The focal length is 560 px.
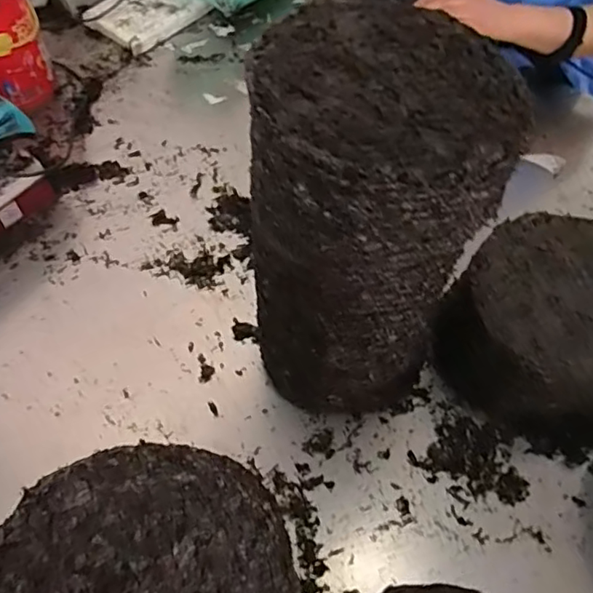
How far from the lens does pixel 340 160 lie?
13.82 inches

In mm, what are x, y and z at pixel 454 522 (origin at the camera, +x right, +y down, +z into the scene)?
(163, 233, 588)

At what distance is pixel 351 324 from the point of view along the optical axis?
1.752ft

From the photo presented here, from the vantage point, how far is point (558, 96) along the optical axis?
0.974 meters

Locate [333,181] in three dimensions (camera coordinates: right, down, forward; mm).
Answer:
(24, -74, 364)

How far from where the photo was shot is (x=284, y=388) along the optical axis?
2.120ft

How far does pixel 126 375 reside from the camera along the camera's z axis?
2.202 feet

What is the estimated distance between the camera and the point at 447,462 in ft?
2.039

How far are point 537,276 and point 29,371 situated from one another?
1.936 ft

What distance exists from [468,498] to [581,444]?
0.460 feet

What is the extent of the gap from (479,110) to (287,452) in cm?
40.6

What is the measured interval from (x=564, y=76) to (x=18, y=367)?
94.9 centimetres

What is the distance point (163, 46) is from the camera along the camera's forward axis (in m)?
1.026

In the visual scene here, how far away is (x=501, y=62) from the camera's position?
0.424 metres

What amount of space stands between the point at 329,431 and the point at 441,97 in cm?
38.3

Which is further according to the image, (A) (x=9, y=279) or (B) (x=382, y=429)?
(A) (x=9, y=279)

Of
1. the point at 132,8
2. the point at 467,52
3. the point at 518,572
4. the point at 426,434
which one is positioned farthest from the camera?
the point at 132,8

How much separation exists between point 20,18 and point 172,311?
20.52 inches

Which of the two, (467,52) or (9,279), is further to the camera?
(9,279)

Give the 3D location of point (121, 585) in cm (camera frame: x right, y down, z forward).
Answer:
(-10.7, 17.7, 34.2)

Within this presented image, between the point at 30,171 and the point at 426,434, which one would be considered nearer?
the point at 426,434

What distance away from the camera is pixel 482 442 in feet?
2.080

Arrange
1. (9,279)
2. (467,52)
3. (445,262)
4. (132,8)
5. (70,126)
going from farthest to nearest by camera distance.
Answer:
(132,8) > (70,126) > (9,279) > (445,262) > (467,52)
